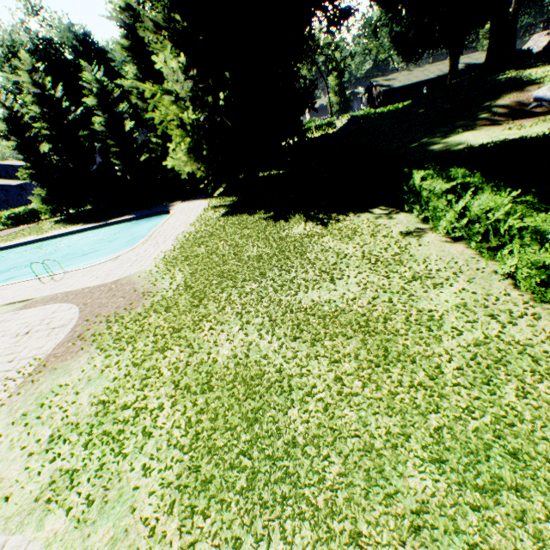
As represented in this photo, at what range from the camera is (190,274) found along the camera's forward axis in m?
10.6

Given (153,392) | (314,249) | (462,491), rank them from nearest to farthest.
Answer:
(462,491)
(153,392)
(314,249)

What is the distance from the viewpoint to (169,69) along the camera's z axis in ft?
46.5

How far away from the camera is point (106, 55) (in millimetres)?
40188

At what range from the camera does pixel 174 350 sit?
22.8ft

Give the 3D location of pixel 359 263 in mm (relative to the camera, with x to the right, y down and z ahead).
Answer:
(2689, -368, 8734)

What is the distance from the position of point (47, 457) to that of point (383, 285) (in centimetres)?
814

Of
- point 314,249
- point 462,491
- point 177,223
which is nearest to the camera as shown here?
point 462,491

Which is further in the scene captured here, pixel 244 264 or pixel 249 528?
pixel 244 264

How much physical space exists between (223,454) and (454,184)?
872 cm

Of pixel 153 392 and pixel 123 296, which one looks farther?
pixel 123 296

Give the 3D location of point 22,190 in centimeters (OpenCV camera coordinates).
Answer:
(-5996, -2012, 6538)

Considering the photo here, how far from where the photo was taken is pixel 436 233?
932 cm

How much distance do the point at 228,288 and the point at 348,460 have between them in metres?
6.21

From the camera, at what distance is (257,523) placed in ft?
11.8

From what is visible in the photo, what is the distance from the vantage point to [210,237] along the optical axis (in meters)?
14.1

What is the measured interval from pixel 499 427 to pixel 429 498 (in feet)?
4.92

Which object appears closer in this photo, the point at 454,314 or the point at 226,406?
the point at 226,406

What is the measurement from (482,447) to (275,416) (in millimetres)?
3048

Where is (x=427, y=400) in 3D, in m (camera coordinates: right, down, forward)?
(2.49, 2.04, 4.49)

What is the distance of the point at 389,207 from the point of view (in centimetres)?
1229

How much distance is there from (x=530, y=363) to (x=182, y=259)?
37.8 ft

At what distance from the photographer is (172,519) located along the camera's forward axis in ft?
12.7
